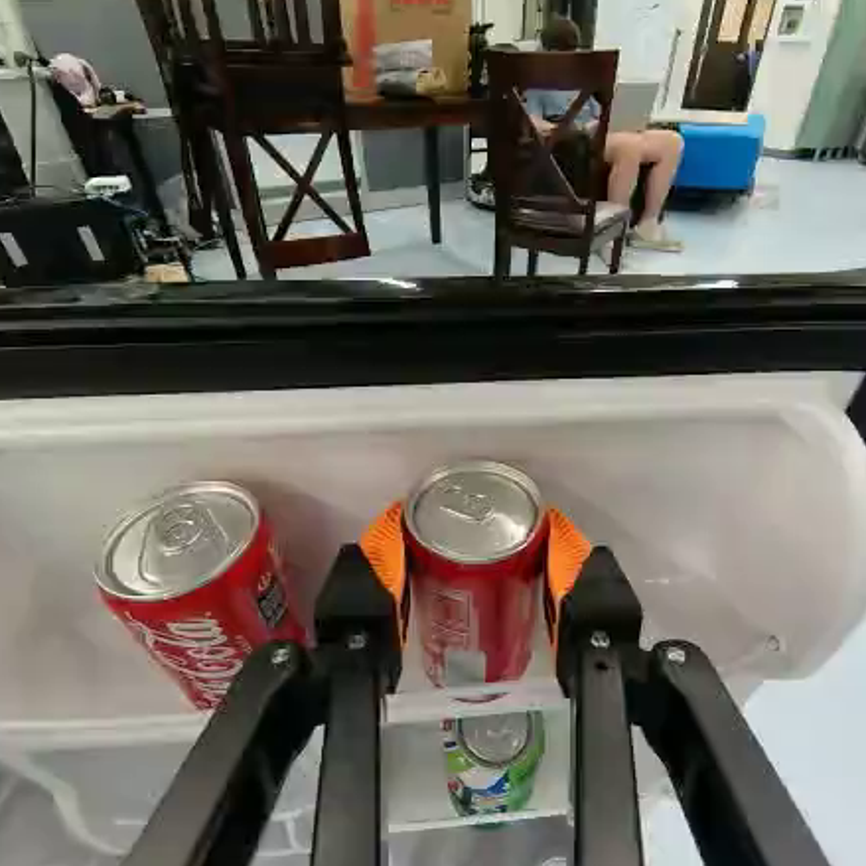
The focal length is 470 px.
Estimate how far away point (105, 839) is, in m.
0.256
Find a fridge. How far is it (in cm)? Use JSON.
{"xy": [697, 419], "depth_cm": 18.0}
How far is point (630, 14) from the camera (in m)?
5.486
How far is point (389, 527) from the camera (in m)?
0.178
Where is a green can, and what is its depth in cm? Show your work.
Position in the image: (492, 750)
Edges: (446, 768), (538, 760)
Span in the image = √((538 − 446)² + (768 − 760)²) = 92 px
Real span ≈ 5.7 cm
Distance = focal length × real span ÷ span in the image = 470 × 5.7 ÷ 92 = 29.1 cm
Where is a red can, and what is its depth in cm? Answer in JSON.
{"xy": [190, 573], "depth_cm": 15.5}
